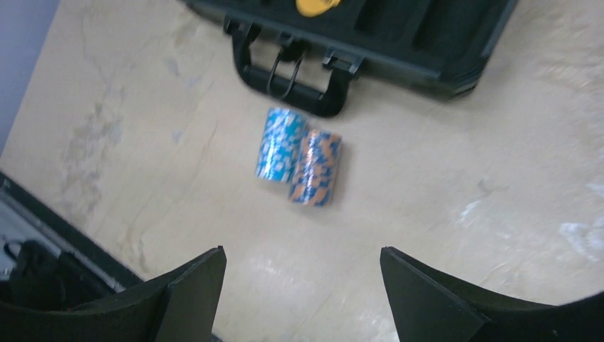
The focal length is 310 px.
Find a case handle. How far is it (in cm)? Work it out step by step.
Location: (321, 103)
Edges: (270, 94), (291, 46)
Size in the image = sqrt((291 - 270)^2 + (94 - 46)^2) = 52 px
Physical size: about 5.2 cm
Depth = focal length * physical size / size in the image = 310 * 5.2 / 52 = 31.0 cm
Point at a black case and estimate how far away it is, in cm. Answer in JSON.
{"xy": [414, 42], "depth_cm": 24.5}
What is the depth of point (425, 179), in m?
0.280
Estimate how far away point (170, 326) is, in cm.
8.4
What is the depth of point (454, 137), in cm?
27.5
